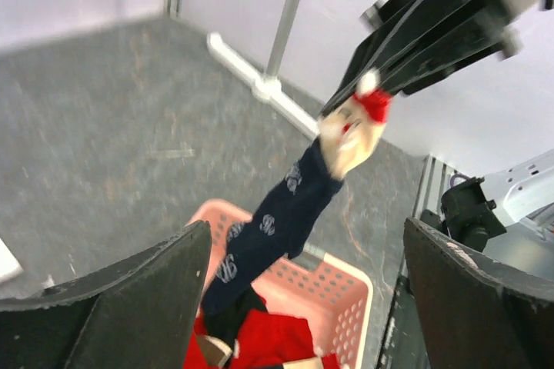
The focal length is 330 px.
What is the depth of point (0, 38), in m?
0.521
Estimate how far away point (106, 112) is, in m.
0.505
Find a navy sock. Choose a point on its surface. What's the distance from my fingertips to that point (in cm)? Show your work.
Where the fingertips would meet: at (306, 227), depth ≈ 14.9 cm
Navy sock: at (270, 237), depth ≈ 26.6 cm
Forward = object depth - fingertip depth = 26.6 - 14.9 = 11.7 cm
Right of the fingertips ≈ -3.0 cm
Down from the fingertips ≈ 2.3 cm
Total distance = √(forward² + right² + down²) = √(11.7² + (-3.0)² + 2.3²) = 12.3 cm
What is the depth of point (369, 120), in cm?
20.8
